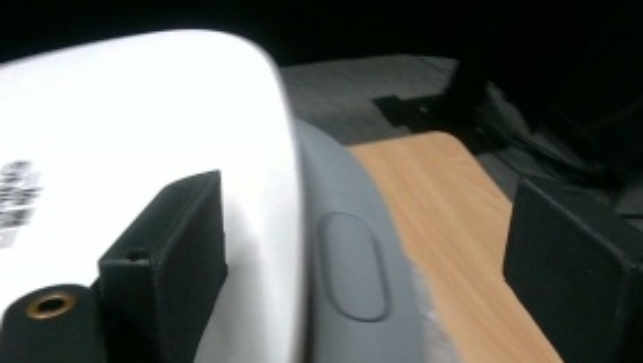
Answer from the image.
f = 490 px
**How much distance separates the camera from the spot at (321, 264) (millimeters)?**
157

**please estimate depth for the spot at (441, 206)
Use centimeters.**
54

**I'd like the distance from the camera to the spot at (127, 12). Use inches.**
46

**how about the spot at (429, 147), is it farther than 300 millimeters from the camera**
yes

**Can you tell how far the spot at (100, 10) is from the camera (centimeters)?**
115

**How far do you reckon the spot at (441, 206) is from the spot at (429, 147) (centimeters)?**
10

